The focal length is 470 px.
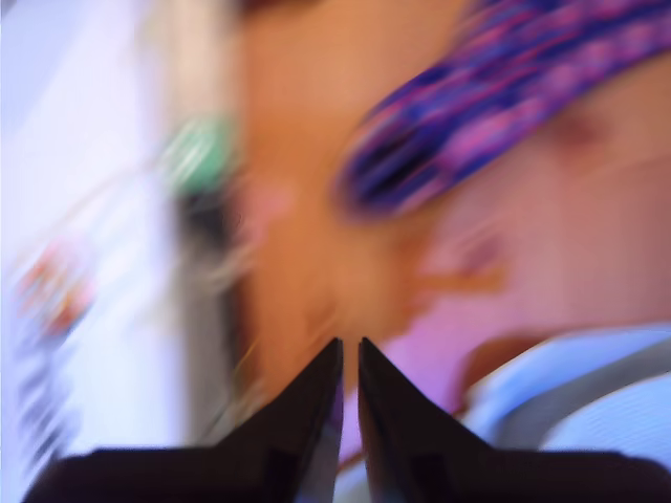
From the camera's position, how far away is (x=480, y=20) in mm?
263

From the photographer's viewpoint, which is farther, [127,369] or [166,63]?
[166,63]

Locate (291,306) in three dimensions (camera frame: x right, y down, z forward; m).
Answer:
(-0.030, 0.031, 0.283)

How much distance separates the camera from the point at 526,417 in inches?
10.29

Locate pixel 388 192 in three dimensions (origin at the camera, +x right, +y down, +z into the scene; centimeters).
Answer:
(2.6, -3.5, 26.5)

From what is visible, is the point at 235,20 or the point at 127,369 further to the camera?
the point at 235,20

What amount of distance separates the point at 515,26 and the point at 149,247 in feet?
0.790

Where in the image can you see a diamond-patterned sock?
(502,94)

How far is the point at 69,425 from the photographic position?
0.858ft

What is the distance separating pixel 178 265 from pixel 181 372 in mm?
63

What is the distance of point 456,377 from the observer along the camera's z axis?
27.6 cm

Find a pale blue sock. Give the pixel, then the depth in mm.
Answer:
[587, 397], 261 mm

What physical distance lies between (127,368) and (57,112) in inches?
6.08

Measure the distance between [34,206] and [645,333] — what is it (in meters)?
0.353

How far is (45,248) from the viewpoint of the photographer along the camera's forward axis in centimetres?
27.2

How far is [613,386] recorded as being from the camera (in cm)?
26.2

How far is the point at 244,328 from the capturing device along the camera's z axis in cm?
28.3

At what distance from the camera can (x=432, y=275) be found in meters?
0.281
